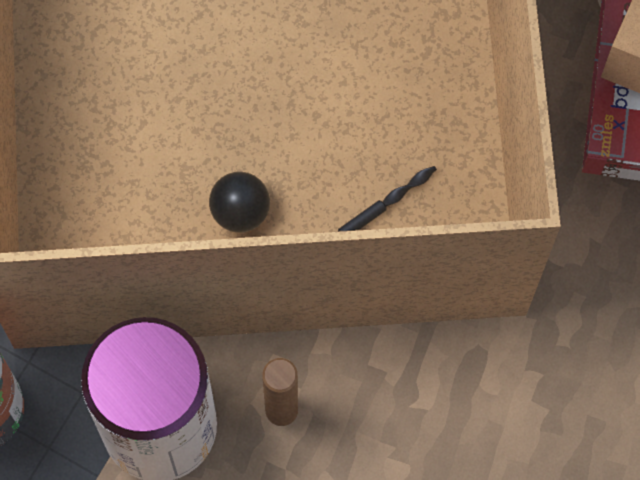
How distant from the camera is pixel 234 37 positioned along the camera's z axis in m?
1.253

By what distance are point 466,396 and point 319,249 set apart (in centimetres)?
18.4

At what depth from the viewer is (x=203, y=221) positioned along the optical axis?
1.217 m

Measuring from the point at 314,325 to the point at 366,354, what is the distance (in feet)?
0.115

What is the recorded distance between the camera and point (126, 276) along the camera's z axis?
107.3cm

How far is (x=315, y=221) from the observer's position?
3.995ft

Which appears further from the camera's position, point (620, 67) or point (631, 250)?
point (631, 250)

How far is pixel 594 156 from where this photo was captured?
117.1 centimetres

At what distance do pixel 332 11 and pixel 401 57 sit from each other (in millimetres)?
52

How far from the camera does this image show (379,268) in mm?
1091

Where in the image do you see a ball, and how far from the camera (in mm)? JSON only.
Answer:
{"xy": [239, 202], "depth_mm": 1184}

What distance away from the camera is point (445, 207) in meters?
1.221

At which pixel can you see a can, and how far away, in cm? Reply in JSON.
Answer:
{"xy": [150, 398], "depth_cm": 106.3}

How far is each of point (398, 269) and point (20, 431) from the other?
0.249 metres

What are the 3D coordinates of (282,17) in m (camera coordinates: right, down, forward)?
(-0.023, -0.136, 1.257)

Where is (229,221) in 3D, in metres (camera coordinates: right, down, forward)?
(-0.052, -0.011, 1.189)

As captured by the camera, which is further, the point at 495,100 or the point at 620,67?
the point at 495,100

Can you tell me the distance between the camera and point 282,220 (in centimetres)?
121.8

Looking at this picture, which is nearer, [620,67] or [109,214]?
[620,67]
